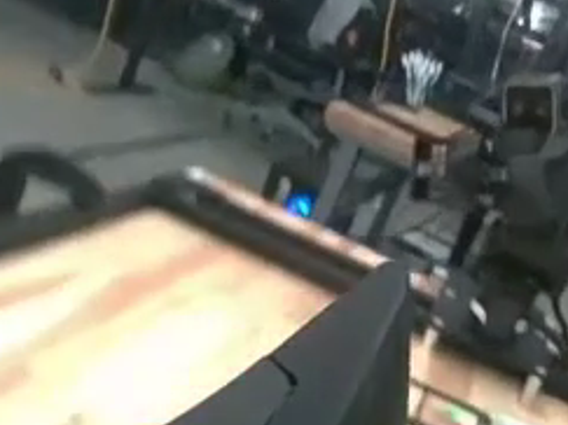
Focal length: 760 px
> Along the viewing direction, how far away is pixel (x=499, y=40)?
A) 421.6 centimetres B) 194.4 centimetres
A)
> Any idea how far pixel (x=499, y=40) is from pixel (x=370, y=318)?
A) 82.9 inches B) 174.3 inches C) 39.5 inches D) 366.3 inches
B)
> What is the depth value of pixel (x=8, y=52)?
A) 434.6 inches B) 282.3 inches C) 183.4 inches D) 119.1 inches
C)
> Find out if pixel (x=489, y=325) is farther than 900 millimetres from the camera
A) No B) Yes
A)
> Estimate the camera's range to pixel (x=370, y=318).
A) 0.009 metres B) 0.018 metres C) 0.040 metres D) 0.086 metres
D)
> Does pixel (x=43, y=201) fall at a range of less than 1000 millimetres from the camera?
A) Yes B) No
A)
